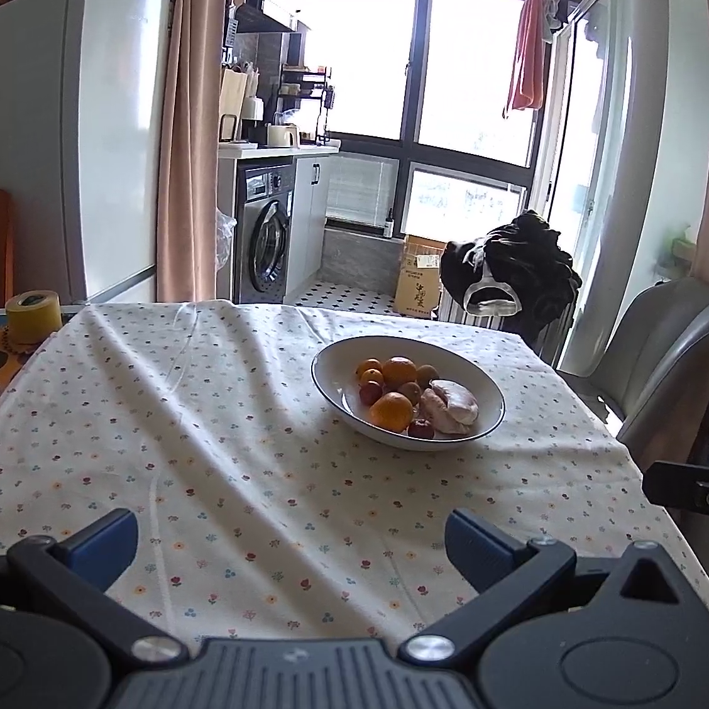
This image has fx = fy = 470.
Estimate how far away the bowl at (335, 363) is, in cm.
49.1
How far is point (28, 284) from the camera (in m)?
1.079
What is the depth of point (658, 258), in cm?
109.1
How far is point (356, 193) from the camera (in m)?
2.880
